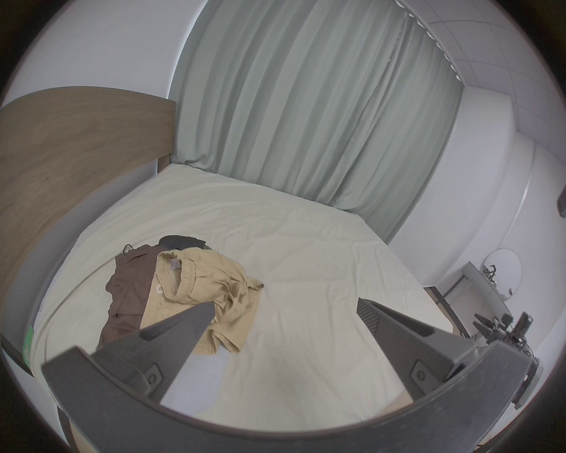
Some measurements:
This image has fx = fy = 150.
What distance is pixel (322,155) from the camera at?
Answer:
125.2 centimeters
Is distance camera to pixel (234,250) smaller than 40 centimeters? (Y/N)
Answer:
N
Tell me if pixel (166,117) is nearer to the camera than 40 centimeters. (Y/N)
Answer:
N
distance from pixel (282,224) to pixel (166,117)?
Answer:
105.1 centimeters
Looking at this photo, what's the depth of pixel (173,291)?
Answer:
26.7 centimeters
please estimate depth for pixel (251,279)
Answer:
45.9 centimeters
